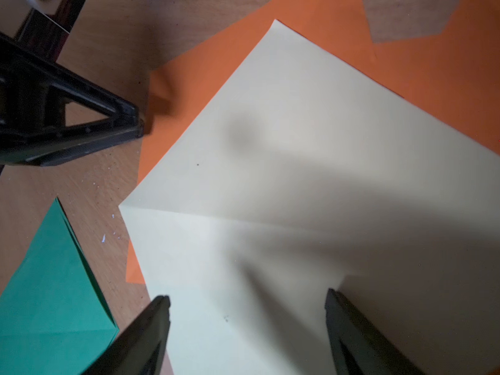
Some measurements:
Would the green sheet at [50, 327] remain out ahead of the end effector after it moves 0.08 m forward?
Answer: no
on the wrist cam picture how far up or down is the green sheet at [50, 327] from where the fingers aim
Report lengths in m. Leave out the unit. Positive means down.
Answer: +0.111
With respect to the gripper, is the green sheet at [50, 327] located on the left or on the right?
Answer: left
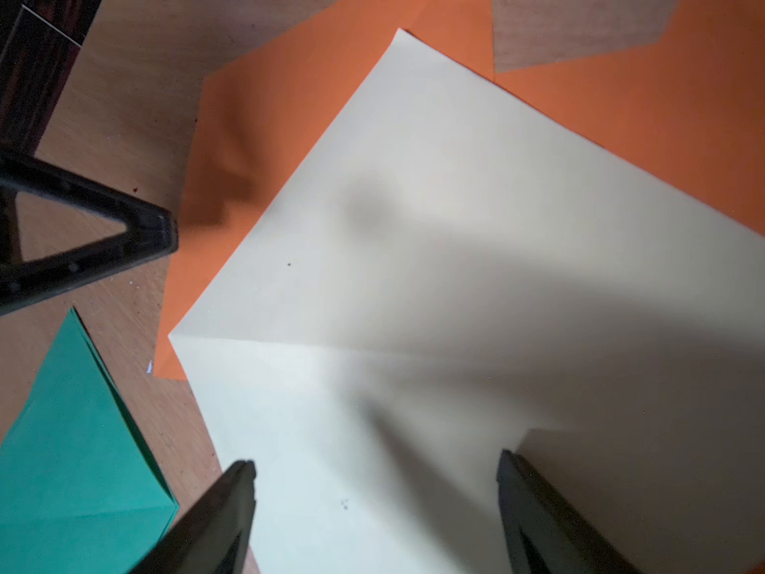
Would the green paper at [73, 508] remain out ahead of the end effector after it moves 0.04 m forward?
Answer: yes
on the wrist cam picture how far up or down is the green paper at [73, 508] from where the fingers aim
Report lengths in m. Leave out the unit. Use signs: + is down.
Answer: +0.110
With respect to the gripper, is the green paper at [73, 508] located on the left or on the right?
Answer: left
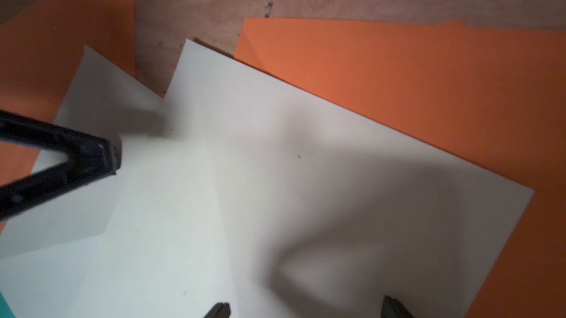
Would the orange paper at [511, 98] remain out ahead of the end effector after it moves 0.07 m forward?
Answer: no
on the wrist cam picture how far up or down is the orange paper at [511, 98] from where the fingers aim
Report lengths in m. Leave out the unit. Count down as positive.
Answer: -0.076
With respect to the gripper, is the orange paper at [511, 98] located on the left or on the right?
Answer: right
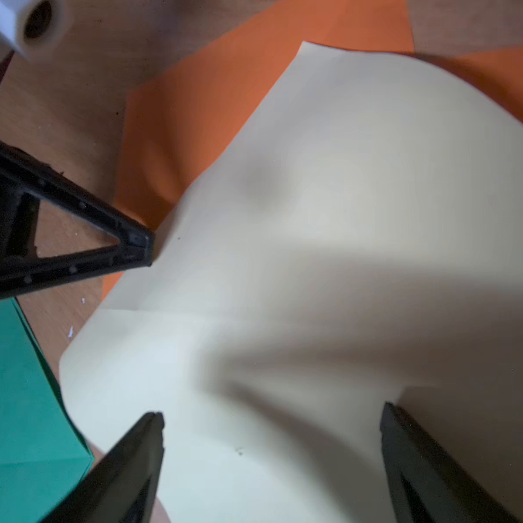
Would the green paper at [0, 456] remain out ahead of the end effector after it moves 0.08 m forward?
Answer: no
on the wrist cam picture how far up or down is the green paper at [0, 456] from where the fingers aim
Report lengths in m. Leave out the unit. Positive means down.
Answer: +0.111
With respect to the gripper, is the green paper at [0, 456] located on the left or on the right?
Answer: left
